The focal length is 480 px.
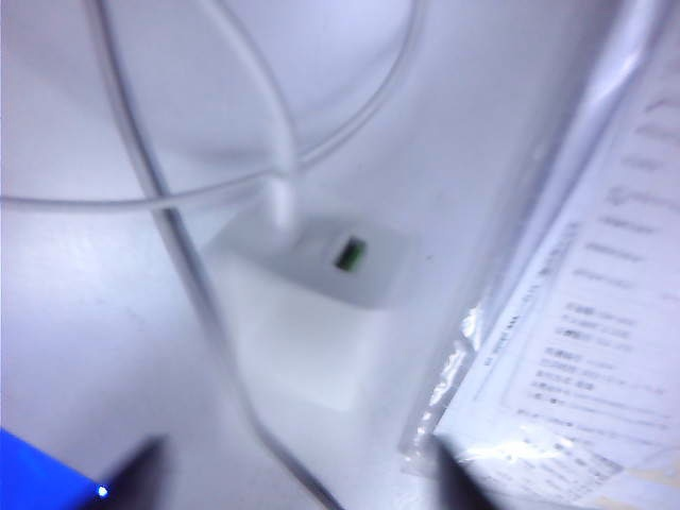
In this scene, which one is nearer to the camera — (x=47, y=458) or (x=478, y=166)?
(x=478, y=166)

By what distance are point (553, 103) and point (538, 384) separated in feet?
0.351

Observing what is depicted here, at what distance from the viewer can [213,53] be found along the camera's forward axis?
157mm

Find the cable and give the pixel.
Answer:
(282, 202)

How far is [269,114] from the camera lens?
0.164 m

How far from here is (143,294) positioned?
0.616 feet

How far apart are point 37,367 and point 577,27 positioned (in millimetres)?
237

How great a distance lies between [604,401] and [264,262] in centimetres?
14.6

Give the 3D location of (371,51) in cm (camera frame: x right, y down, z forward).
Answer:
(0.8, -6.5, 15.7)

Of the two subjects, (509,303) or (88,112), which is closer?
(88,112)

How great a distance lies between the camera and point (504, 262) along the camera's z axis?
18.2 centimetres

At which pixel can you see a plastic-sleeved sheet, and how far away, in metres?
(596, 320), 0.182 metres

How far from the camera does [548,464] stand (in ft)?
0.687

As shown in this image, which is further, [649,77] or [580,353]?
[580,353]

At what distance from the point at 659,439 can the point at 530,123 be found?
145 millimetres

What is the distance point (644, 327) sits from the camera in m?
0.183

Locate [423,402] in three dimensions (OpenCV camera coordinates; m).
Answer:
(0.033, 0.064, 0.208)

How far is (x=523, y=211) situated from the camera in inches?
6.92

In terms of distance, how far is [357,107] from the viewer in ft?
0.535
